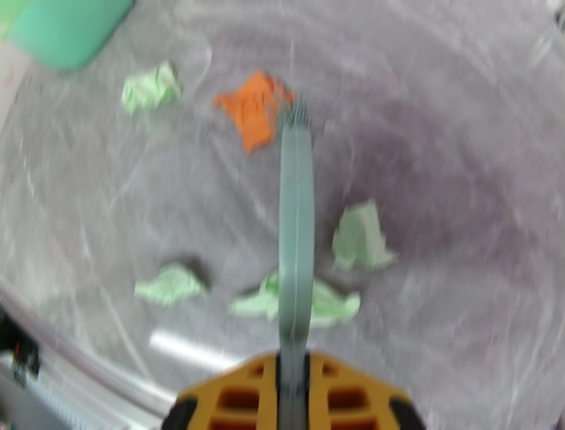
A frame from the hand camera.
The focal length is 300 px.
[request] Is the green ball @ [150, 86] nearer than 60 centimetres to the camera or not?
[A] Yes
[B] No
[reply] [A] Yes
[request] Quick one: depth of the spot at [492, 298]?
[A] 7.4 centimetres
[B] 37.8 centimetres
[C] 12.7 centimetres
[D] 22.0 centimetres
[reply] [D] 22.0 centimetres
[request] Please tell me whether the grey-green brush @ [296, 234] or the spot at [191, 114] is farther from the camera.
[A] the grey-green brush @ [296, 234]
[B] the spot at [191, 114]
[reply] [B] the spot at [191, 114]
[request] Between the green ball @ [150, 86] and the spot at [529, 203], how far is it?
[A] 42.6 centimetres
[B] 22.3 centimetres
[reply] [A] 42.6 centimetres
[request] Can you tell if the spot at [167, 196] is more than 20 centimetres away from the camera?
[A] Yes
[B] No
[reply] [A] Yes
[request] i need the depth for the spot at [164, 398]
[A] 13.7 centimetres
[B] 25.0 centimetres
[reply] [B] 25.0 centimetres
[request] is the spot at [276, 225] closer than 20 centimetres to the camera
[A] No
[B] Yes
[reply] [A] No
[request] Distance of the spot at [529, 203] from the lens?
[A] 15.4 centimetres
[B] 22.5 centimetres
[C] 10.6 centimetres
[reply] [B] 22.5 centimetres
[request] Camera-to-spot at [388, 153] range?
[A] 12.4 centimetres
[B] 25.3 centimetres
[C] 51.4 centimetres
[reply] [B] 25.3 centimetres
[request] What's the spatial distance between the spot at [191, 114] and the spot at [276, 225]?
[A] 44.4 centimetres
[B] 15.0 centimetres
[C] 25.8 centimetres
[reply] [B] 15.0 centimetres
